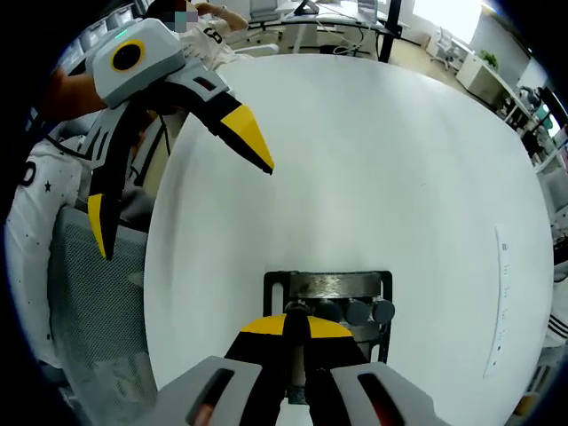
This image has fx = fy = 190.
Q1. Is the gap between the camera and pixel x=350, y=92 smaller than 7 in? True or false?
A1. false

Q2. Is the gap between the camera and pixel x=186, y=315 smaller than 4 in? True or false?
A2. false

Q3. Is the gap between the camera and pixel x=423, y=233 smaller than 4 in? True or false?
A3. false

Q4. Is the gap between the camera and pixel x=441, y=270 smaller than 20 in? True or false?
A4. true

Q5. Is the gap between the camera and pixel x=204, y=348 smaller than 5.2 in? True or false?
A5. false

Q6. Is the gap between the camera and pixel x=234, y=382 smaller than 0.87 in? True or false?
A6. false

